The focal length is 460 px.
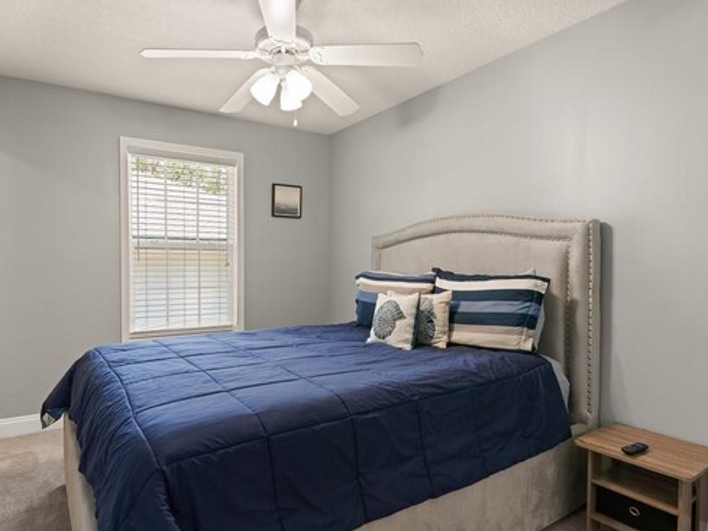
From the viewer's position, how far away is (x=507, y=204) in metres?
3.04

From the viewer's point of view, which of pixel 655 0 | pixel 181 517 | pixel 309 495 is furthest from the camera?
pixel 655 0

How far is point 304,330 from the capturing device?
3.06 meters

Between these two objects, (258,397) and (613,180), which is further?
(613,180)

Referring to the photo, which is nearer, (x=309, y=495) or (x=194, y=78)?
(x=309, y=495)

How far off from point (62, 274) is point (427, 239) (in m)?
2.73

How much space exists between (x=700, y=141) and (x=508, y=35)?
117cm

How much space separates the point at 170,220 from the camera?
12.7 ft

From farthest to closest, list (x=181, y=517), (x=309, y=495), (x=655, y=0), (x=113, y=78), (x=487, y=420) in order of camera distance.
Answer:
(x=113, y=78) > (x=655, y=0) > (x=487, y=420) > (x=309, y=495) > (x=181, y=517)

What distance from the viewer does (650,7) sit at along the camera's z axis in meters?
2.39

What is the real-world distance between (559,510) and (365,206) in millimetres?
2765

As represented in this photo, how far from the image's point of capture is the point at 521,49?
2972mm

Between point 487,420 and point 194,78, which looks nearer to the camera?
point 487,420

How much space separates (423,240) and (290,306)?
165 centimetres

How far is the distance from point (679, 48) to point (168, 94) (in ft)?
10.5

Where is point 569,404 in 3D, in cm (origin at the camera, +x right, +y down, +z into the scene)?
(114, 74, 255)

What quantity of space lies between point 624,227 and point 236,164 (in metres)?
3.05

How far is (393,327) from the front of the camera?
2.59 m

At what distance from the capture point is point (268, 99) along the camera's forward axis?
248 cm

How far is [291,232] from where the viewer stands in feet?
14.8

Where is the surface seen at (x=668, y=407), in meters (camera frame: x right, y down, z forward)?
(1.46, 0.67, 2.28)

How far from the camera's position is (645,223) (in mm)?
2389

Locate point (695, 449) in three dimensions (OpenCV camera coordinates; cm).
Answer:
(147, 80, 212)
